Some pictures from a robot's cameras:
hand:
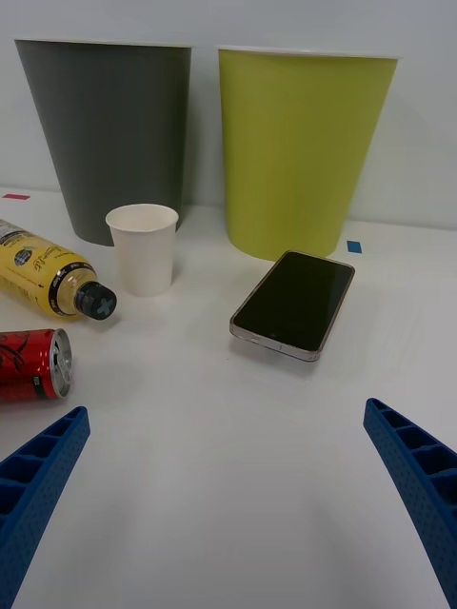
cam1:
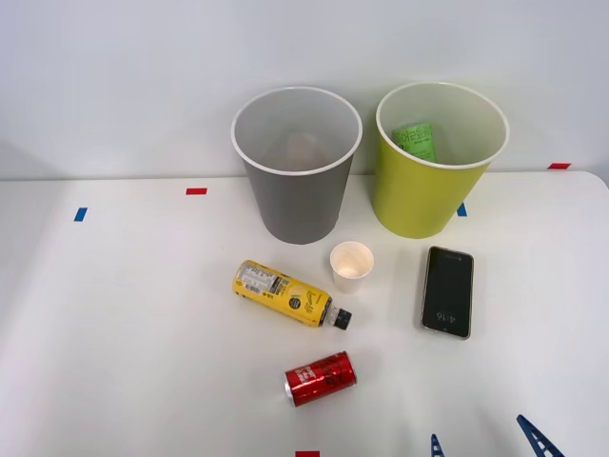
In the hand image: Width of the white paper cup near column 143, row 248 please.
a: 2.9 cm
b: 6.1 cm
b

